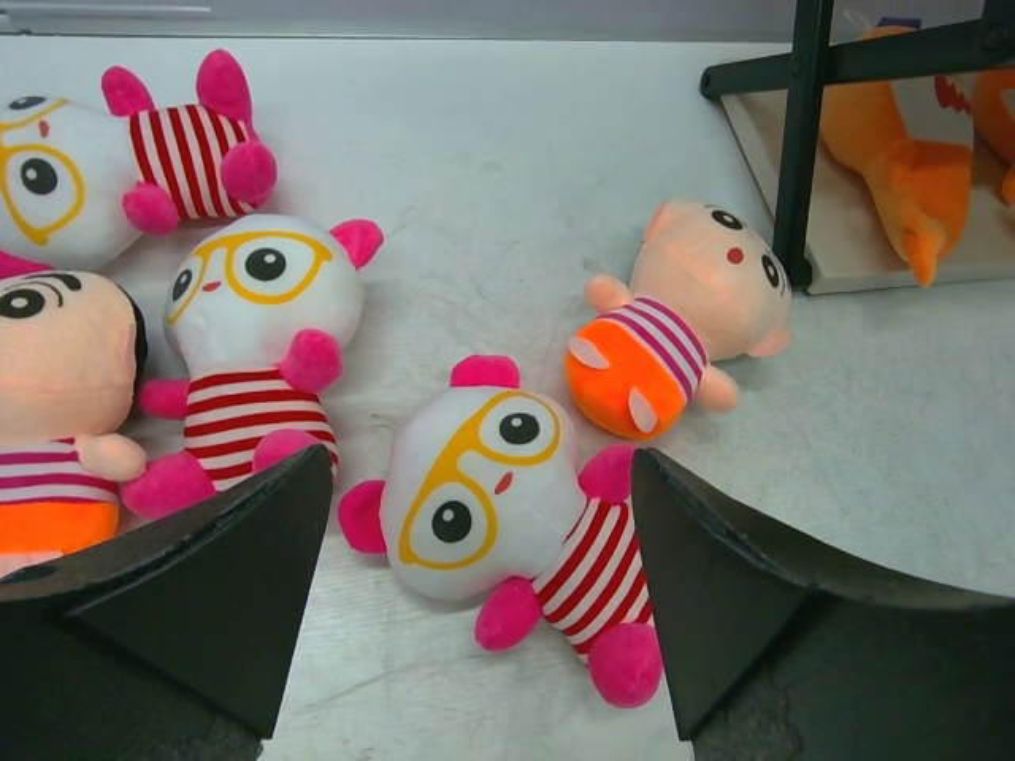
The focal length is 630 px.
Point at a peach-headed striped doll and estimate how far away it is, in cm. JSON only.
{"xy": [703, 302], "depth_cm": 38.0}
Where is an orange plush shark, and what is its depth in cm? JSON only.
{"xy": [900, 133], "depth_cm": 46.2}
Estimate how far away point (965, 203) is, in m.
0.469
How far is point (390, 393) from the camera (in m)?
0.417
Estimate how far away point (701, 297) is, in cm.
38.0
